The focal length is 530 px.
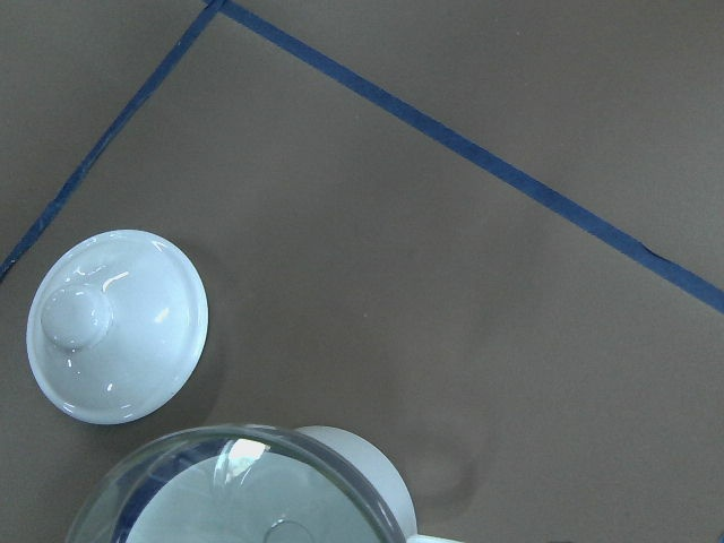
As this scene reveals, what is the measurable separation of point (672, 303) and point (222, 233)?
0.24 m

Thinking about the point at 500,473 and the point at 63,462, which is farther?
the point at 63,462

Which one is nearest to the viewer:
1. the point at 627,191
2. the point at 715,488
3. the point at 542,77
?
the point at 715,488

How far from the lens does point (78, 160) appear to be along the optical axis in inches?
12.91

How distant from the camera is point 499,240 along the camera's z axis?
276mm

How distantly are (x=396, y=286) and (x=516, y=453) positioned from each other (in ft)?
0.33

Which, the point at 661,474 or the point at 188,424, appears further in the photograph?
the point at 188,424

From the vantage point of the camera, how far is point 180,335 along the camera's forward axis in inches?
11.12

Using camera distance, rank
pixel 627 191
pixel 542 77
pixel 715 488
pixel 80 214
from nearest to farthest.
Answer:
1. pixel 715 488
2. pixel 627 191
3. pixel 542 77
4. pixel 80 214

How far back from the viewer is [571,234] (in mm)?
271

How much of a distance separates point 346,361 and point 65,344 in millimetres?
147

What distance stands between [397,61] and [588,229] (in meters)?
0.14

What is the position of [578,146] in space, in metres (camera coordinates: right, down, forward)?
(0.115, -0.068, 0.280)

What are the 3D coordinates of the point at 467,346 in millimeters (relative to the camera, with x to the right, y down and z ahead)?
(53, 37, 268)

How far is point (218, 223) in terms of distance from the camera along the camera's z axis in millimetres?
304

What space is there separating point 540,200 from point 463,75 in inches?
3.38

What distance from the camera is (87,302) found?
10.74 inches

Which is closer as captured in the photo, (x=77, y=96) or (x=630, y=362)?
(x=630, y=362)

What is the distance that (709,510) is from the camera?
0.775ft

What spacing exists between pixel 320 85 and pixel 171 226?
12.1 cm

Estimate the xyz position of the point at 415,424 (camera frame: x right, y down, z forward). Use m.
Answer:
(0.027, 0.075, 0.264)

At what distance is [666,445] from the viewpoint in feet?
0.80

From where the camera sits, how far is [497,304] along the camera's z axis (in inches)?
10.61
